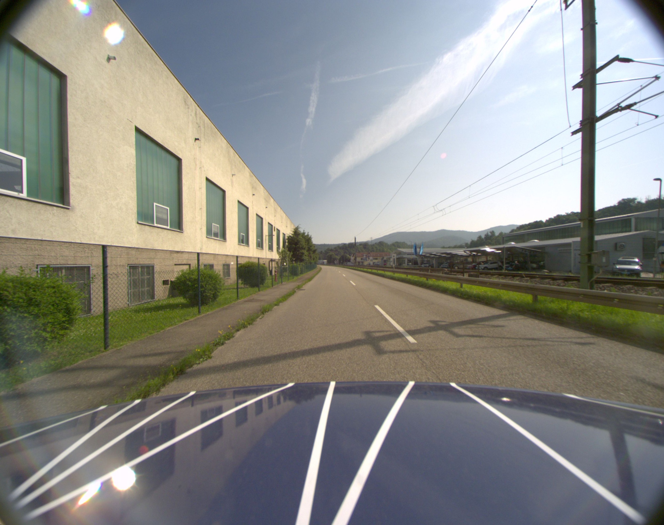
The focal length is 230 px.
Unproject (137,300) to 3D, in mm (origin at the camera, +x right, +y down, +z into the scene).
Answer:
(-8085, 1472, 9650)

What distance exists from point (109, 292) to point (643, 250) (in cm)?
4890

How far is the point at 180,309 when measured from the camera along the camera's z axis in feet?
27.2

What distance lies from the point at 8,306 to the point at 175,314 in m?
4.30

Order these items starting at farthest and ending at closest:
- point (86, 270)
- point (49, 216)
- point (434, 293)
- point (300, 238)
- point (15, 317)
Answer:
point (300, 238) > point (434, 293) > point (86, 270) > point (49, 216) > point (15, 317)

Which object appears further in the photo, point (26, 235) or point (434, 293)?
point (434, 293)

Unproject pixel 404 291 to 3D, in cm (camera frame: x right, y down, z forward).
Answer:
(381, 142, 1244)

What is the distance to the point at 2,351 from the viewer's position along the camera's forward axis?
3238 millimetres

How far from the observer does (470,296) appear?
933 centimetres

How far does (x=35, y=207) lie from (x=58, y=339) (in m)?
5.02

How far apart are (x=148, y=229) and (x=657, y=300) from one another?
60.2 ft

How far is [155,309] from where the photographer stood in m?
8.42

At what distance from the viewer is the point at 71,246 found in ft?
23.4

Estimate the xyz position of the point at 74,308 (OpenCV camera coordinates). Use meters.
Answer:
(-4.33, 0.72, 3.89)

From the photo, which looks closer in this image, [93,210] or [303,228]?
[93,210]

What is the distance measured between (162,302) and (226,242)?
8116 millimetres

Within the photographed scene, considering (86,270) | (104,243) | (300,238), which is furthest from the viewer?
(300,238)

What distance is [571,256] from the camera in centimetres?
2722

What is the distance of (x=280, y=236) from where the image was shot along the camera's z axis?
40.5 metres

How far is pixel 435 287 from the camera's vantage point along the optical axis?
490 inches

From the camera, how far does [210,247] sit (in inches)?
615

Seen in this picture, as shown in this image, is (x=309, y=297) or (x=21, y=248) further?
(x=309, y=297)

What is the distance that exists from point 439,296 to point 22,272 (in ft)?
44.5
